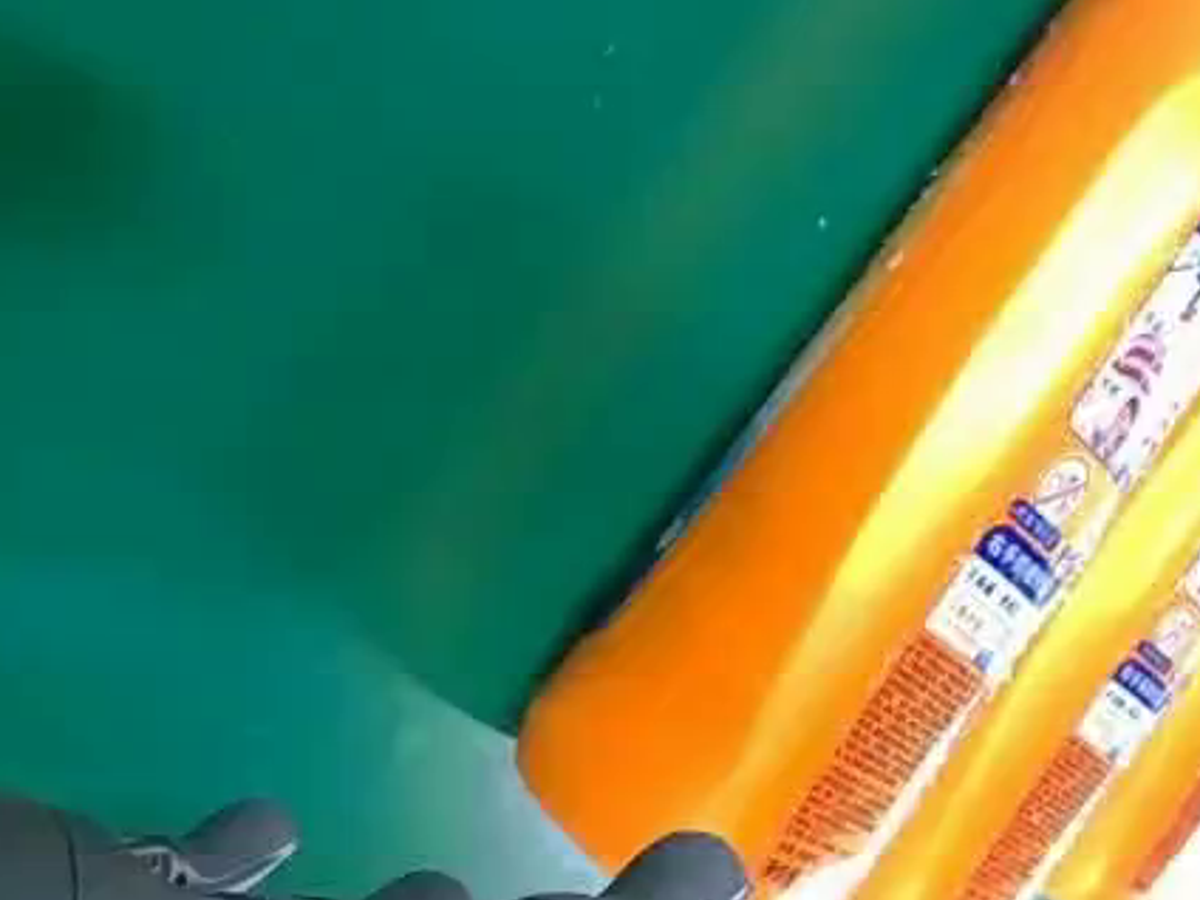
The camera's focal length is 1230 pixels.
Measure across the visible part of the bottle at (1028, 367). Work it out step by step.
Actual size ≈ 7.0 cm
Endpoints: (881, 253), (1149, 461)
Size in pixels = √((1149 - 881)² + (461 - 253)²) = 339 px
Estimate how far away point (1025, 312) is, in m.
0.23
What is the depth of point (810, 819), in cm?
24.9
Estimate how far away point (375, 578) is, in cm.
24.0
